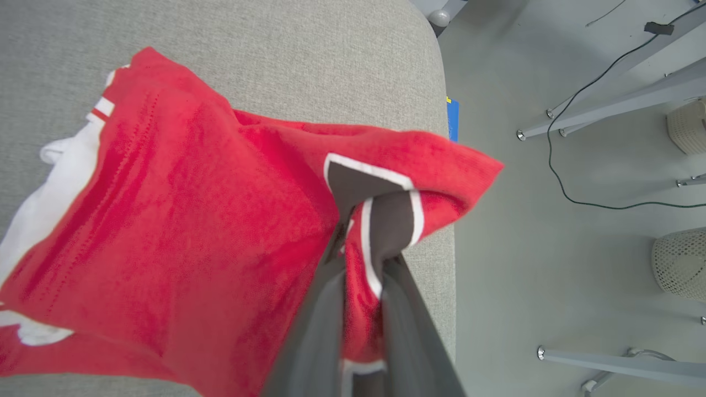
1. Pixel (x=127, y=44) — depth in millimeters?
176 mm
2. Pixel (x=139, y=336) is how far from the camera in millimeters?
137 mm
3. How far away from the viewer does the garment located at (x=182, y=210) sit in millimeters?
147 mm
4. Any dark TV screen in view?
no
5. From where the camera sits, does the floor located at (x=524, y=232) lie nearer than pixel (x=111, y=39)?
no
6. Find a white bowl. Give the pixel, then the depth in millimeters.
I can't see the white bowl here.
